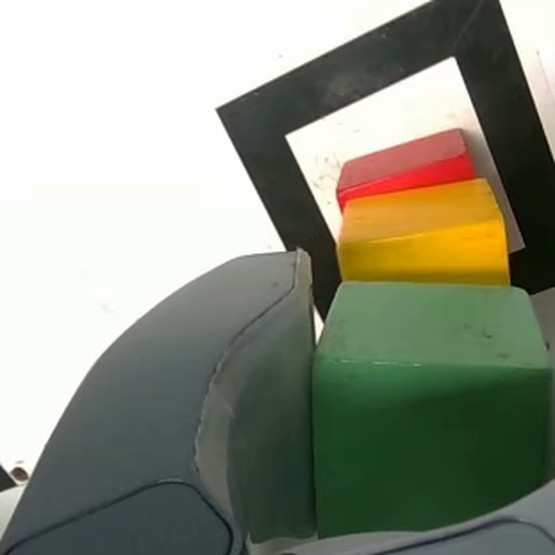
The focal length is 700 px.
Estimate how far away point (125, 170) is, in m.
0.251
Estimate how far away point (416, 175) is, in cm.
20.0
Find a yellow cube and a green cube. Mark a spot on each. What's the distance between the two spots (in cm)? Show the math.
Yellow cube: pixel (434, 232), depth: about 16.7 cm
Green cube: pixel (430, 372), depth: about 10.9 cm
Difference across the image: about 3.1 cm
Depth difference = 16.7 - 10.9 = 5.8 cm
Distance = sqrt(difference across the image^2 + depth difference^2) = sqrt(3.1^2 + 5.8^2) = 6.6 cm
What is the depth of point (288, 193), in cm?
24.7
